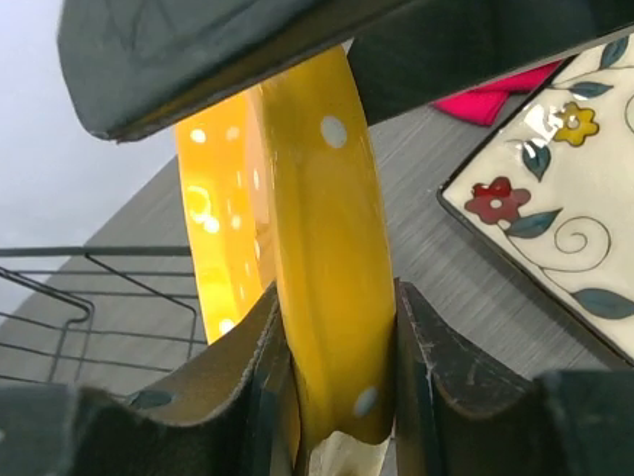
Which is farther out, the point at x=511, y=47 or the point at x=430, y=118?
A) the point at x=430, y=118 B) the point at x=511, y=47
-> A) the point at x=430, y=118
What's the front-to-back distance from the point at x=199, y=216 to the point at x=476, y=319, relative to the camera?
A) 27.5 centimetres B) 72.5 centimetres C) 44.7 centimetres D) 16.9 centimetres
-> D) 16.9 centimetres
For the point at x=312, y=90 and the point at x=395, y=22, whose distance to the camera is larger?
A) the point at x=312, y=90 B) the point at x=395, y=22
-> B) the point at x=395, y=22
